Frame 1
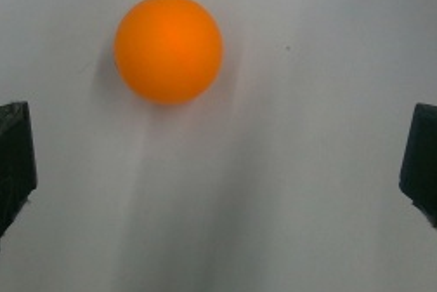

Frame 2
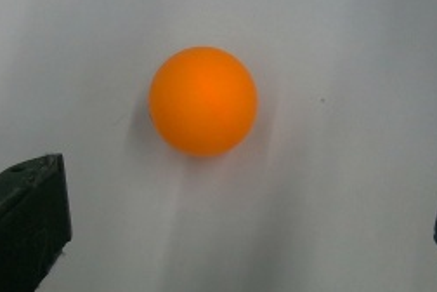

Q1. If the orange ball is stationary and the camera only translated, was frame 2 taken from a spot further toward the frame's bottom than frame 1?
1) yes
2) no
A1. 2)

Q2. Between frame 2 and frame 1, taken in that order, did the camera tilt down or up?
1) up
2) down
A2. 2)

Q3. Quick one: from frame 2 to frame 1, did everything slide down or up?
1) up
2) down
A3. 1)

